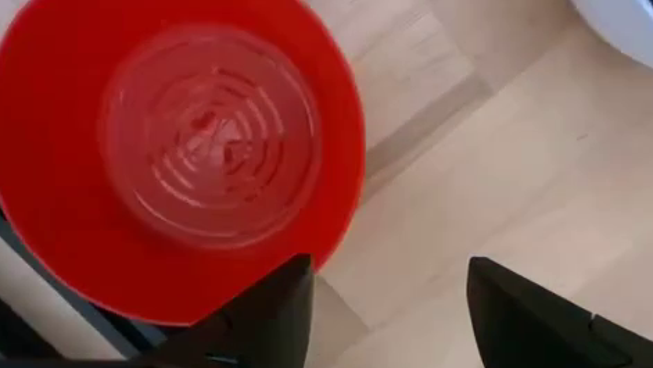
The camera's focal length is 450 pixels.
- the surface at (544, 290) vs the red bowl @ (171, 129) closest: The surface at (544, 290).
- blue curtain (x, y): Blue curtain not found.
